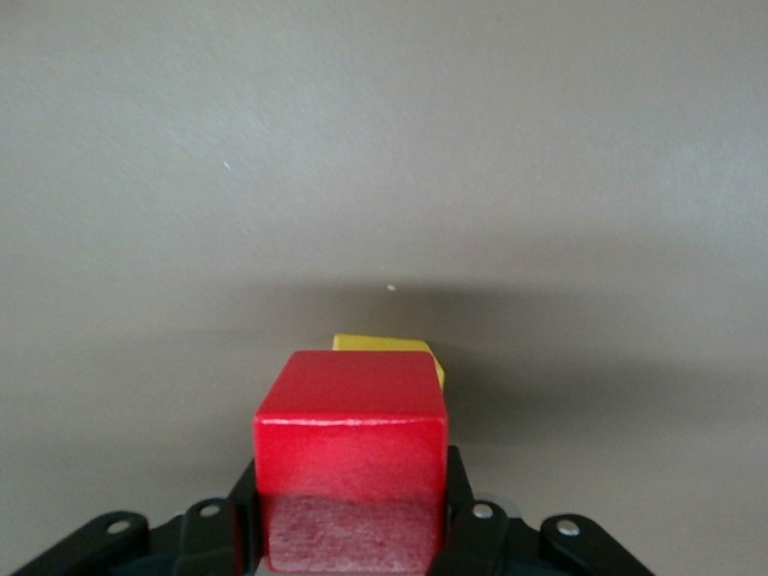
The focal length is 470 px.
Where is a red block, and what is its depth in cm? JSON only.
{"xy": [351, 425], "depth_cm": 12.2}
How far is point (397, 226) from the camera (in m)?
0.24
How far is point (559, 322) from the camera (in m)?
0.26
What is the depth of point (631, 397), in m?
0.27
